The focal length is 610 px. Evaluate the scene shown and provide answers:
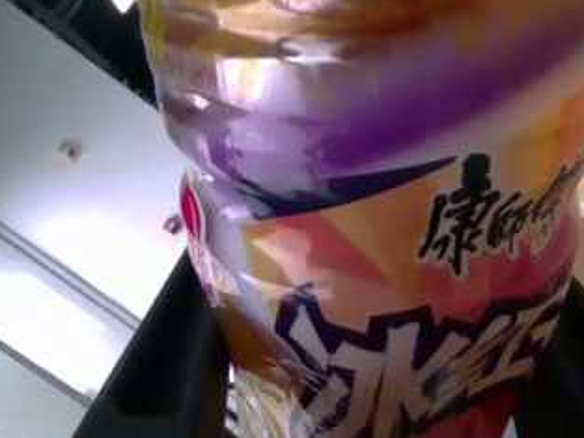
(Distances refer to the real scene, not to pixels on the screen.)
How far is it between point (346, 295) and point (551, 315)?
33mm

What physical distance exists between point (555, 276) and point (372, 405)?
0.03 metres

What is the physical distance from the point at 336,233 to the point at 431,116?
0.02m

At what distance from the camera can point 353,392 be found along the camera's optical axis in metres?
0.08

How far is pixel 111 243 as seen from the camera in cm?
355.4

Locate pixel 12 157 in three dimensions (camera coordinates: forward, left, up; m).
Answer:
(3.554, 1.596, 0.344)

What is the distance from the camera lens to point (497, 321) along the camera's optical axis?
7.8 centimetres

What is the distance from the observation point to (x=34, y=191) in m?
3.54

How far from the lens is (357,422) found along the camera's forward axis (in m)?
0.08

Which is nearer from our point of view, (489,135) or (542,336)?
(489,135)

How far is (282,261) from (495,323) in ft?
0.10

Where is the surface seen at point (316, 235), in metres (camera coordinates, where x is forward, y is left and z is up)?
(0.071, -0.003, -0.002)

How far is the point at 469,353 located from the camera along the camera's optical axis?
80 millimetres

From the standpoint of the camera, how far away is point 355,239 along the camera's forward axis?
70 mm

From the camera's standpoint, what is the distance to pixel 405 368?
7.9 cm

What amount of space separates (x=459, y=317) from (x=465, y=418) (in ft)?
0.07

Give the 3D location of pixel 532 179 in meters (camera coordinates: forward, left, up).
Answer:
(0.068, -0.027, 0.004)

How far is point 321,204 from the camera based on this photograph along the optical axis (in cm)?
6.9
